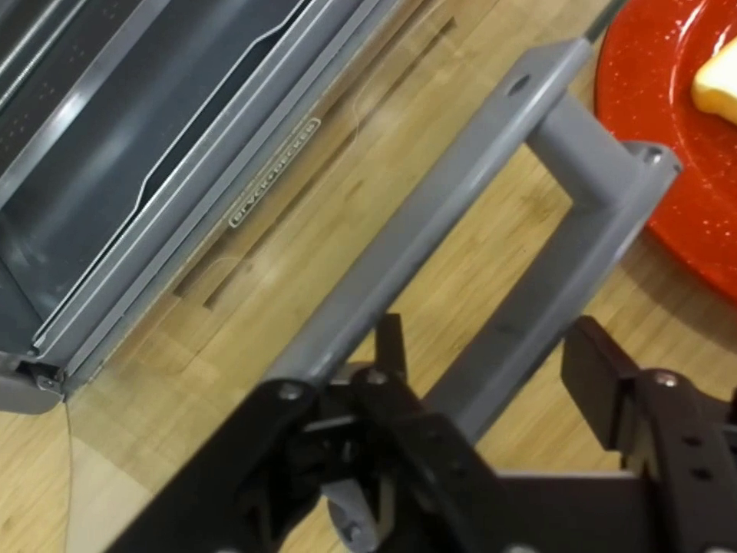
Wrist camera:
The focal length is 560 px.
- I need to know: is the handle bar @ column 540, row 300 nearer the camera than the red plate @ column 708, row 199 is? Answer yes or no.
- Yes
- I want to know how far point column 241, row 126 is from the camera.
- 0.284m
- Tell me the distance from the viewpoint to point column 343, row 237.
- 0.336m
